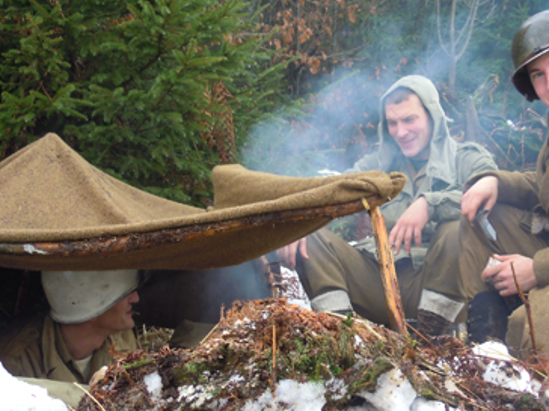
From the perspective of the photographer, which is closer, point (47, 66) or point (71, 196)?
point (71, 196)

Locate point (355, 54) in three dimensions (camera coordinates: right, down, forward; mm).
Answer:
(1196, -2183, 9972)

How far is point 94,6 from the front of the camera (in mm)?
3337

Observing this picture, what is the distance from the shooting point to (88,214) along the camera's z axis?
2.62m

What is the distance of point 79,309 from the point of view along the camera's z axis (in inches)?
114

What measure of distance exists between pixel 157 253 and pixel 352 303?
1751mm

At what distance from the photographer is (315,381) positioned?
1.90 m

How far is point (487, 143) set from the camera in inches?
349

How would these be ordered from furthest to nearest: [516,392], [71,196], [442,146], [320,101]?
[320,101] > [442,146] > [71,196] > [516,392]

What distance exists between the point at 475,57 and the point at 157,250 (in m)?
8.43

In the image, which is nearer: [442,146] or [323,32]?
[442,146]

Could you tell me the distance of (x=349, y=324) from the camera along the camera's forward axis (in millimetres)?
1995

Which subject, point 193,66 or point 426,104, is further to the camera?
point 426,104

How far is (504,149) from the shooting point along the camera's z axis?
357 inches

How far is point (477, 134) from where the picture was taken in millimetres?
8498

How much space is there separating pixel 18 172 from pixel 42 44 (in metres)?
0.68

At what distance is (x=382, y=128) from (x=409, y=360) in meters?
3.20

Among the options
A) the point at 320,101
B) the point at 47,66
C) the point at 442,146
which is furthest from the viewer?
the point at 320,101

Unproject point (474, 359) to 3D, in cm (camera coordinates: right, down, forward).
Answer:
(70, 54, 228)

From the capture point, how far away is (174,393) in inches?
74.6

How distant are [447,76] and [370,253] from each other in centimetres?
555

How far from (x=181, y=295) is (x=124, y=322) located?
1.27 feet

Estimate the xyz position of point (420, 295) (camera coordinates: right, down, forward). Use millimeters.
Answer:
(818, 509, 3685)
